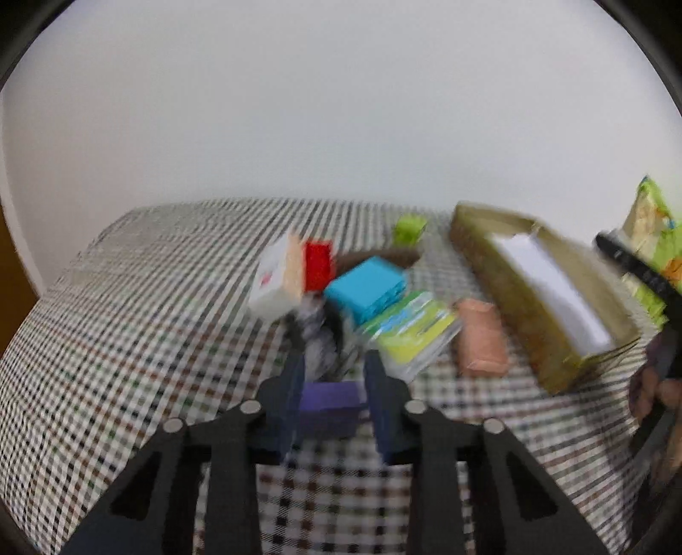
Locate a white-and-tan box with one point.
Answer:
(277, 278)

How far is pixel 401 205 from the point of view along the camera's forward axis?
0.405 metres

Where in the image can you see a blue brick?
(367,288)

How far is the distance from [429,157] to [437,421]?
0.387m

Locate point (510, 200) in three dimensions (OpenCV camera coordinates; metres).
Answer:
(0.313, -0.155, 0.374)

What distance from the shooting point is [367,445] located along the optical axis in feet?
0.458

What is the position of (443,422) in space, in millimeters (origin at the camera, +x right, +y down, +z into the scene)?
(32, 40, 66)

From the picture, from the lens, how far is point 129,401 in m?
0.140

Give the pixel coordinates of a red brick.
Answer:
[318,265]

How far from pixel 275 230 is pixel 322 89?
0.217m

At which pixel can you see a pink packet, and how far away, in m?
(482, 340), 0.188 m

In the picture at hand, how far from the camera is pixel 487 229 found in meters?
0.339

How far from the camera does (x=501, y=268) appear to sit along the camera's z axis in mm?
229

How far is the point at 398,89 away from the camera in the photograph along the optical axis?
0.937ft

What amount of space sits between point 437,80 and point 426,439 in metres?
0.412

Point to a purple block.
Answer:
[328, 406]

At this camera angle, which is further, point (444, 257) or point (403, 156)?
point (403, 156)

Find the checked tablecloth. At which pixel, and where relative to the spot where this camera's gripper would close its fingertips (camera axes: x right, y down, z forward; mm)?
(128, 320), offset (-205, -2, 70)

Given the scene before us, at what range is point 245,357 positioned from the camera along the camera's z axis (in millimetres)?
187

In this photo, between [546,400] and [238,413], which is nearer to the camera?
[238,413]

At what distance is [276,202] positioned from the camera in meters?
0.419

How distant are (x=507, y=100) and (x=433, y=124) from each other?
14.0cm

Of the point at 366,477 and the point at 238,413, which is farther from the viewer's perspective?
the point at 366,477
